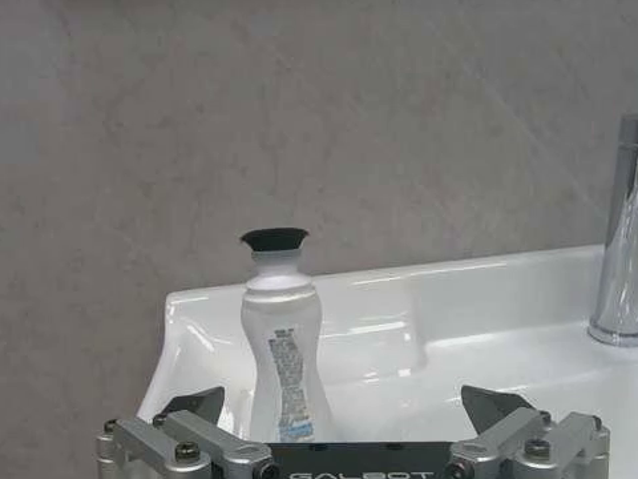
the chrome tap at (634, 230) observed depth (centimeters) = 42.4
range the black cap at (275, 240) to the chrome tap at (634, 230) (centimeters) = 31.7
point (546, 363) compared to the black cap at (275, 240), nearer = black cap at (275, 240)
